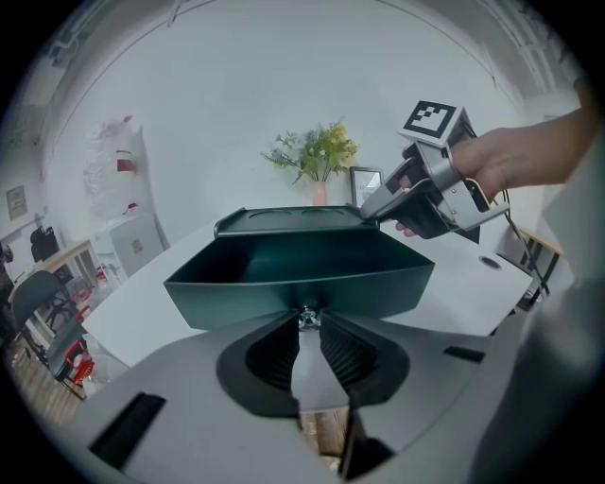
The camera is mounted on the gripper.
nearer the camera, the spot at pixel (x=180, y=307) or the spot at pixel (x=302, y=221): spot at pixel (x=180, y=307)
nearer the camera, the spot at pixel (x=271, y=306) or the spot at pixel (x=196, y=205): spot at pixel (x=271, y=306)
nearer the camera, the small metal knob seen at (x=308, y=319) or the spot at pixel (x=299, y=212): small metal knob seen at (x=308, y=319)
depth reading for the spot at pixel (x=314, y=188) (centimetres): 50
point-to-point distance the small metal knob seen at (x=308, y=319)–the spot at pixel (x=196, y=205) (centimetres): 71
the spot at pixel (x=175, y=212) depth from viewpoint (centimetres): 55
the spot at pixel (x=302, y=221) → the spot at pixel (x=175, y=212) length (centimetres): 73
